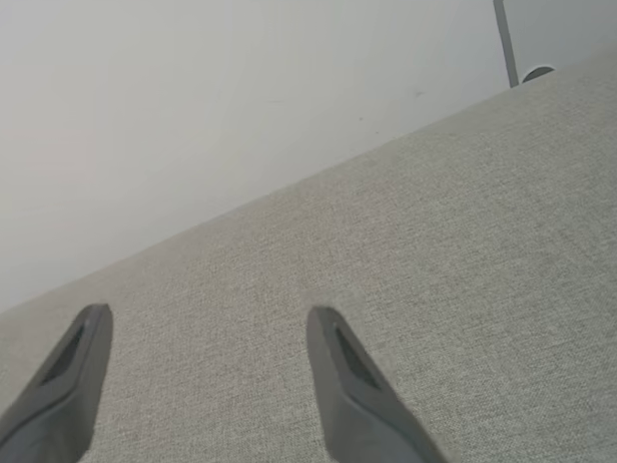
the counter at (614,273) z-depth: 23.4 centimeters
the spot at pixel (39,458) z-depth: 6.8 centimeters
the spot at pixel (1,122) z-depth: 53.2 centimeters
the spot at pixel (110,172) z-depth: 58.2 centimeters
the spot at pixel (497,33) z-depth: 58.3 centimeters
